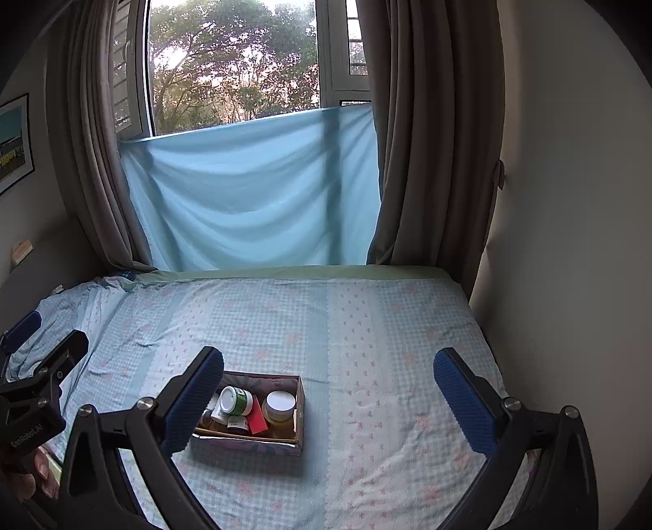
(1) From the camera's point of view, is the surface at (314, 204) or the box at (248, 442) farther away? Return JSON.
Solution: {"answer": "surface at (314, 204)"}
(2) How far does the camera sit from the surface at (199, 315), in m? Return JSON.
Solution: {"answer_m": 0.816}
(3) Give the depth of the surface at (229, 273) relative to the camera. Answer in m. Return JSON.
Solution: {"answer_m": 0.997}
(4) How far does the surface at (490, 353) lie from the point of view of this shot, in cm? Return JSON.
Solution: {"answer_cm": 63.7}
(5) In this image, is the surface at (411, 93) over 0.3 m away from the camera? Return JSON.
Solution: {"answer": true}
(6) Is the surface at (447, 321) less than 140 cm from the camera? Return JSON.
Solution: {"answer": true}
